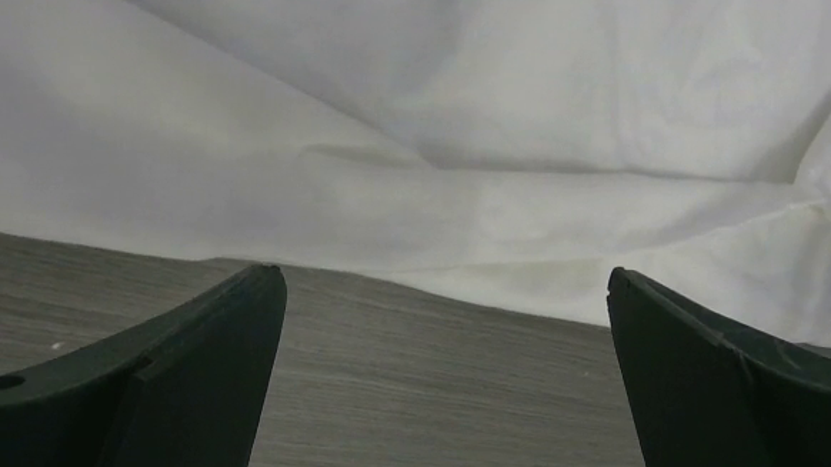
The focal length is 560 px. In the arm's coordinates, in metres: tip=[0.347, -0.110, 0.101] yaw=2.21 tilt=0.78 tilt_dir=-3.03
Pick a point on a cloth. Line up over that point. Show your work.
Cloth: at (490, 87)
Where the gripper would land: (353, 216)
Error right in the picture ≈ 0.060 m
Error up in the picture ≈ 0.050 m
Picture right, in the arm's axes = (cos(yaw), sin(yaw)) = (cos(2.21), sin(2.21)) = (-0.597, 0.803)
Picture up, in the arm's axes = (-sin(yaw), cos(yaw)) = (-0.803, -0.597)
Move = error right × picture right + error up × picture up = 0.060 × (-0.597, 0.803) + 0.050 × (-0.803, -0.597) = (-0.076, 0.018) m
Target = tip + move = (0.347, -0.110) + (-0.076, 0.018) = (0.271, -0.092) m
Length of the move = √((-0.076)² + 0.018²) = 0.078 m
Already lined up (within 0.02 m)? 0.078 ≥ 0.02, so no
